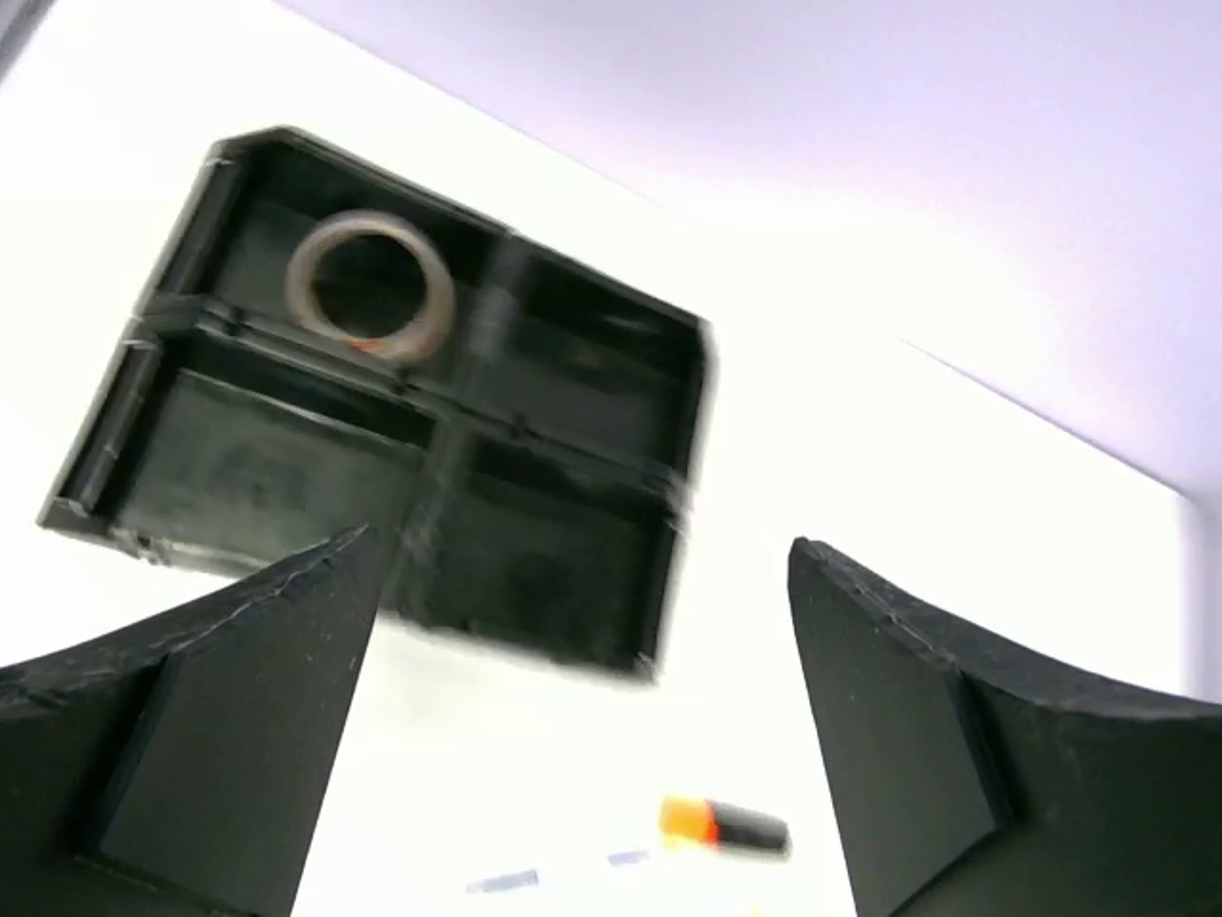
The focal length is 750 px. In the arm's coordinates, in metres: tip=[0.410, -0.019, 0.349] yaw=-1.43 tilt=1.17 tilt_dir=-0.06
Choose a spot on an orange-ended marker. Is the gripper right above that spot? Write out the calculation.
Orange-ended marker: pixel (707, 822)
Spot straight below the gripper: (359, 615)
Offset right in the image ≈ 0.242 m
Offset up in the image ≈ -0.136 m
Image right, in the arm's axes = (cos(yaw), sin(yaw)) = (cos(-1.43), sin(-1.43)) = (0.140, -0.990)
Image up, in the arm's axes = (-sin(yaw), cos(yaw)) = (0.990, 0.140)
Move = offset right * image right + offset up * image up = 0.242 * (0.140, -0.990) + (-0.136) * (0.990, 0.140) = (-0.101, -0.259) m
New position = tip + move = (0.410, -0.019) + (-0.101, -0.259) = (0.309, -0.278) m
Length of the move = sqrt((-0.101)^2 + (-0.259)^2) = 0.278 m
Lined up (within 0.02 m)? 0.278 >= 0.02, so no
